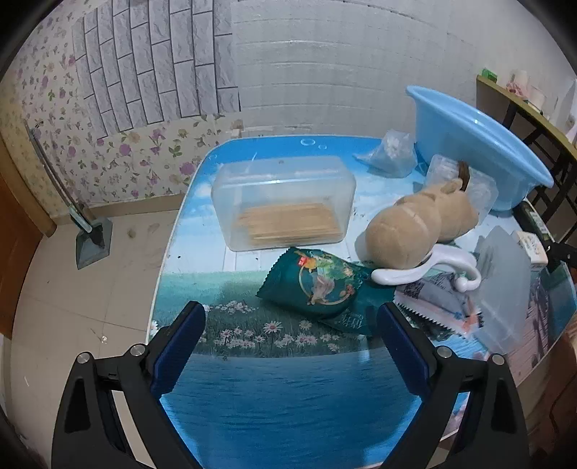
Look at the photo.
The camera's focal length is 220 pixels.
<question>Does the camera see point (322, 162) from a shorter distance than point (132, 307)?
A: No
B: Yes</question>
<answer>B</answer>
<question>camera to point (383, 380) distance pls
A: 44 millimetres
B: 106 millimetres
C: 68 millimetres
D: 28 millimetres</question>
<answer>B</answer>
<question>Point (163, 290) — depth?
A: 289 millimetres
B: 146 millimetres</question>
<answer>B</answer>
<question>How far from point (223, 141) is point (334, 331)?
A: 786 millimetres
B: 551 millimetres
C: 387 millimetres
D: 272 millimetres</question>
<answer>A</answer>
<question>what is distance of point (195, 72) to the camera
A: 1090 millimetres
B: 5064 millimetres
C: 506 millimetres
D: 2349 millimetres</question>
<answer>C</answer>
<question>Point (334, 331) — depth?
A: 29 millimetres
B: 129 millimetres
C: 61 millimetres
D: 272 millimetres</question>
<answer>B</answer>
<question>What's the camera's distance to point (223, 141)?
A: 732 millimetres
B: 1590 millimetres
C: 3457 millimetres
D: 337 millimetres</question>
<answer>A</answer>
